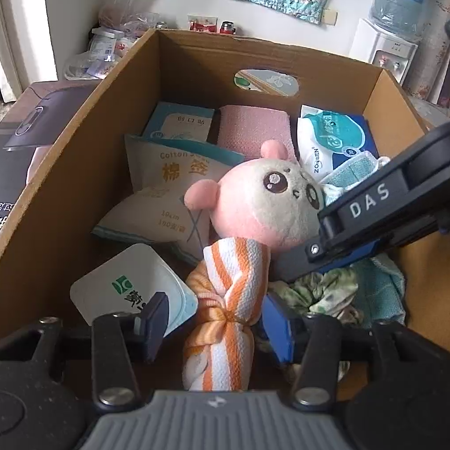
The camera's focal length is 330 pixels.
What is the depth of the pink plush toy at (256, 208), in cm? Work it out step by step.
Real size ≈ 8.4 cm
Opposite edges: (216, 232), (312, 177)
Apparent size = √((312 − 216)² + (232 − 177)²) = 111 px
Depth = focal length × real size / apparent size = 330 × 8.4 / 111 = 25.0 cm
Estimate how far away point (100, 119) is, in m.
0.249
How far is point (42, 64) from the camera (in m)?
1.227
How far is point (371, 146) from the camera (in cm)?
32.4
